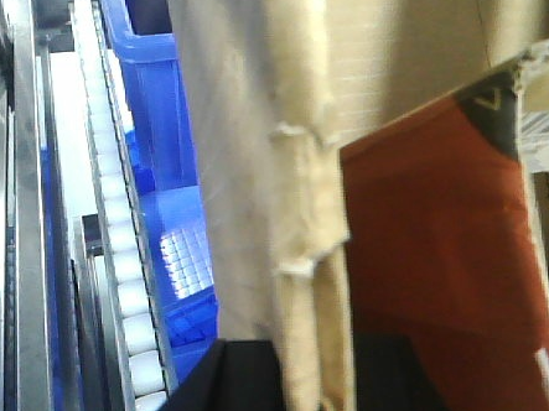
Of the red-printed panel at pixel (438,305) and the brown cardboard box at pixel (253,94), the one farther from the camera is the red-printed panel.
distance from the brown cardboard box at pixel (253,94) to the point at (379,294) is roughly 91 millimeters
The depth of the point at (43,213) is 532 millimeters.
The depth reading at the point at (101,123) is 634 millimeters.
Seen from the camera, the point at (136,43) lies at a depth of 515 millimeters.
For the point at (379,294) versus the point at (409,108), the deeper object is the point at (409,108).
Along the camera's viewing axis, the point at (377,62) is 290 millimeters out.
